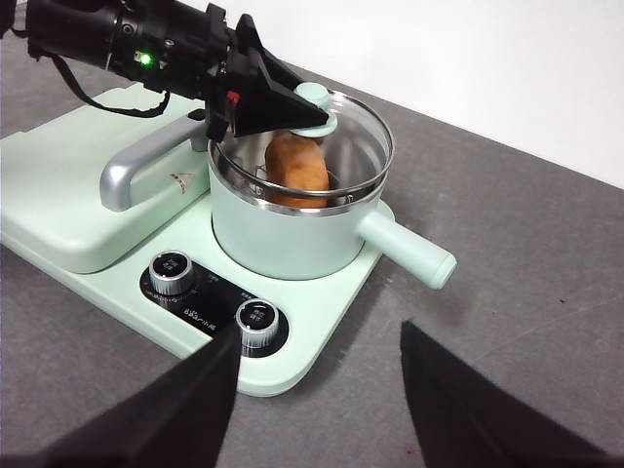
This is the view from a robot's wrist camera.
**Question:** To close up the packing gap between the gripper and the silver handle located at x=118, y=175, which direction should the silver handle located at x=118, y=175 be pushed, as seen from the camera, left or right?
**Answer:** right

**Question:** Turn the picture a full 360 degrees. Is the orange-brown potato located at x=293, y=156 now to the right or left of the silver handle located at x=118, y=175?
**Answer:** right

